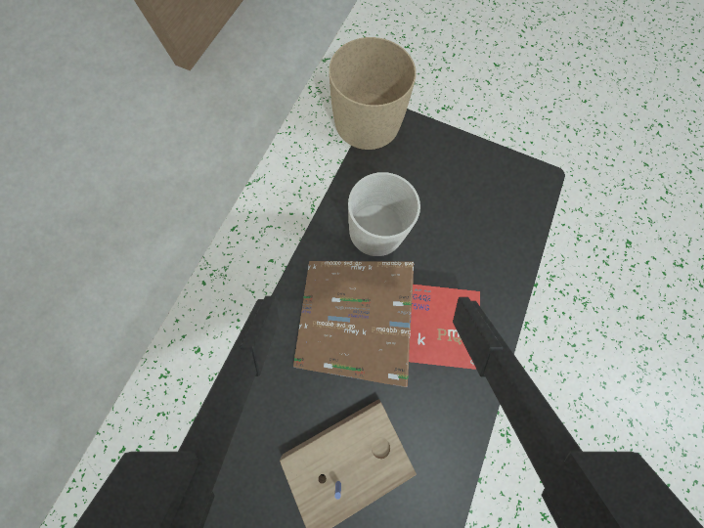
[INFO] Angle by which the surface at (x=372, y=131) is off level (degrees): 87
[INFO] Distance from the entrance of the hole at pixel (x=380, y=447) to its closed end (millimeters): 4
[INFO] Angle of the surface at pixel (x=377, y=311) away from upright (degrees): 68
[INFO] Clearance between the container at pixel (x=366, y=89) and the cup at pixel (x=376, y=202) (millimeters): 67
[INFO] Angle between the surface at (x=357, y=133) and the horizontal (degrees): 87
